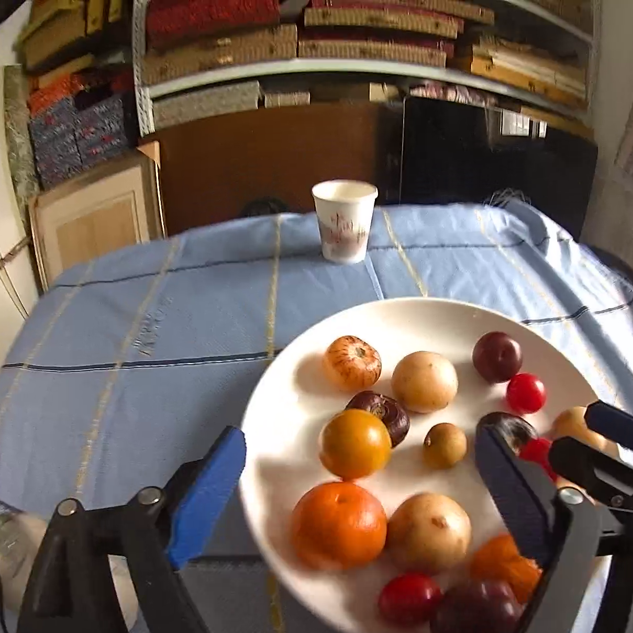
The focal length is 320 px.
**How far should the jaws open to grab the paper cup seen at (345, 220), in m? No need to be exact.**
Approximately 0.06 m.

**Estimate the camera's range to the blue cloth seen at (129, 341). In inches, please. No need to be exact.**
The blue cloth seen at (129, 341) sits about 10 in away.

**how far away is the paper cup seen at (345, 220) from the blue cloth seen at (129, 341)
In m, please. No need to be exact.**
Somewhere around 0.26 m.

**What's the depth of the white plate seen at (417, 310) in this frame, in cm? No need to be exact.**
Approximately 26 cm.

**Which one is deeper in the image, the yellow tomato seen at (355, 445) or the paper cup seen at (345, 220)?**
The paper cup sits farther back.

